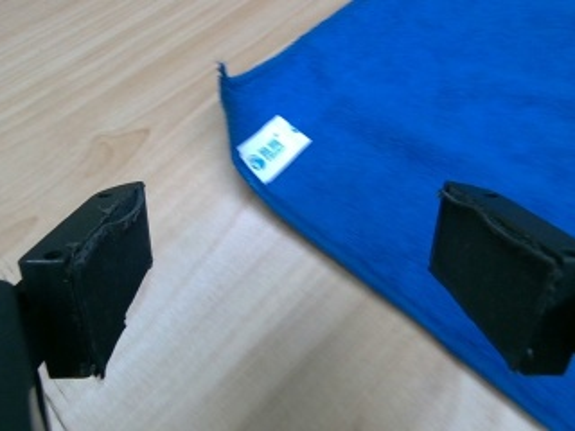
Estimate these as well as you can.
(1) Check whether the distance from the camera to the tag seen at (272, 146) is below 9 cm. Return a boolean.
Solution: false
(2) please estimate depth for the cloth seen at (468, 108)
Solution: 19.3 cm
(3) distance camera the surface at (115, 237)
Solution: 7.9 cm
